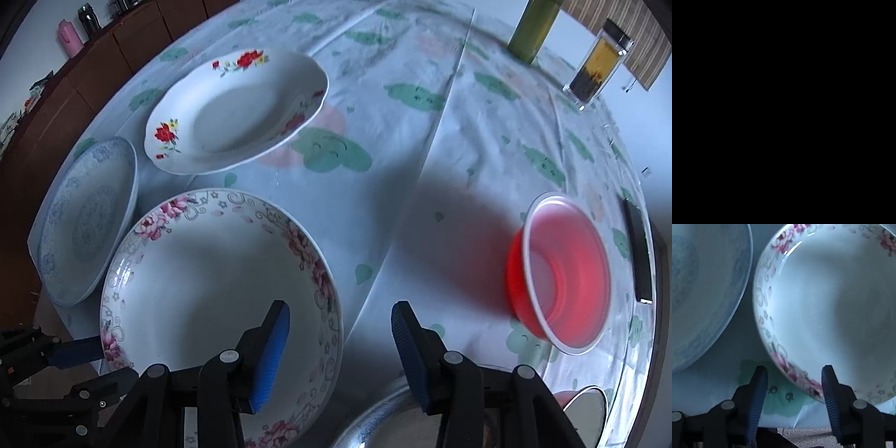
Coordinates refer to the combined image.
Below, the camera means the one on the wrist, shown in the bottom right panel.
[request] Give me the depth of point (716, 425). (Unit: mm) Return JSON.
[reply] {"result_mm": 65}
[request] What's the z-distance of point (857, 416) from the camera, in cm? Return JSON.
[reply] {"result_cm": 7.0}
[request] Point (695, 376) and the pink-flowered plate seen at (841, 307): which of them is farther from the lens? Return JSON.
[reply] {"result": "pink-flowered plate seen at (841, 307)"}
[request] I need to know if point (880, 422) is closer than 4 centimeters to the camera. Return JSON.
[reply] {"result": false}
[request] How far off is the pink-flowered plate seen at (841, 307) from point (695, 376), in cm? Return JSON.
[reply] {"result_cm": 13.9}
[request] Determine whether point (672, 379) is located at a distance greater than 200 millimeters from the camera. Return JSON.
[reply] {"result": false}
